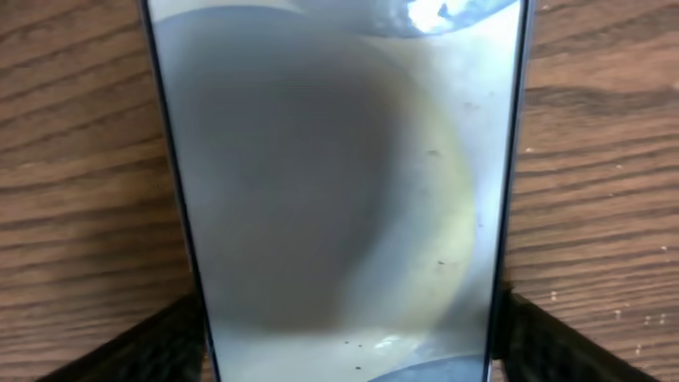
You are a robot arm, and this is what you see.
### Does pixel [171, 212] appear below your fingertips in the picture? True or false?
False

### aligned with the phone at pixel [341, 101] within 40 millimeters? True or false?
False

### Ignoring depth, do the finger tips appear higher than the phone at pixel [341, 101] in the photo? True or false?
False

